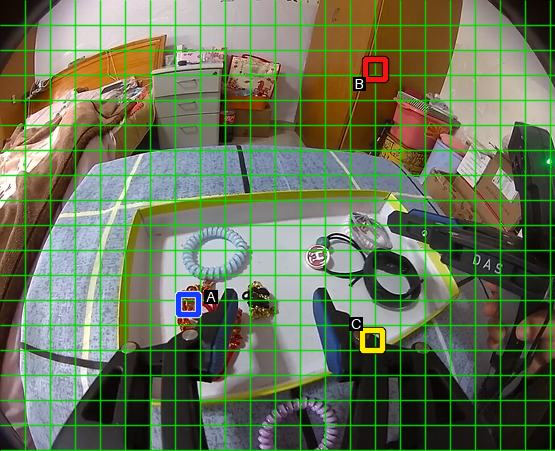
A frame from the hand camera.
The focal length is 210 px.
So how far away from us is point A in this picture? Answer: about 14.0 centimeters
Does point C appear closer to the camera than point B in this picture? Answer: yes
